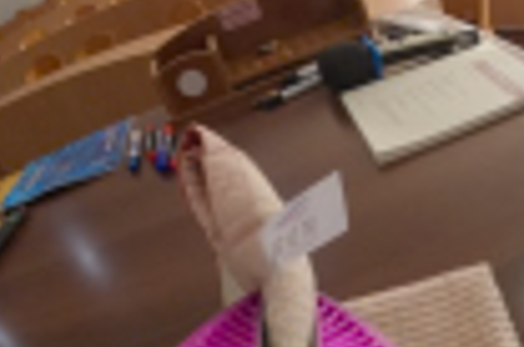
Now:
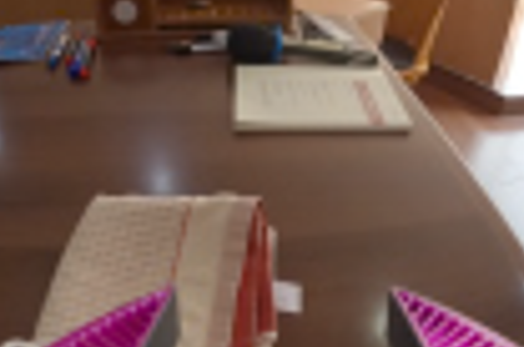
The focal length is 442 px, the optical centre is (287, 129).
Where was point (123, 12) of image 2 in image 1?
[190, 85]
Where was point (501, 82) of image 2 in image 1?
out of view
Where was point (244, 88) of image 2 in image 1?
[363, 115]
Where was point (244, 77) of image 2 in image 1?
[357, 105]
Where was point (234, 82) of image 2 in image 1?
[348, 114]
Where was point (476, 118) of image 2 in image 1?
out of view
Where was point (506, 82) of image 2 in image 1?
out of view
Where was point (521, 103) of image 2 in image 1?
out of view
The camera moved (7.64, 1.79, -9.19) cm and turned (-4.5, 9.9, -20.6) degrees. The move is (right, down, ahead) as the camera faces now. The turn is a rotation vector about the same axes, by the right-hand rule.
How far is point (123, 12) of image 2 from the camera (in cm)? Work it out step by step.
Match in image 1: (190, 85)
Lens distortion: too large to triangulate
Depth ~ 80.5 cm
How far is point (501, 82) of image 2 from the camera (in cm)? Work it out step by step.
Match in image 1: out of view, so can't triangulate
Depth ~ 268.9 cm
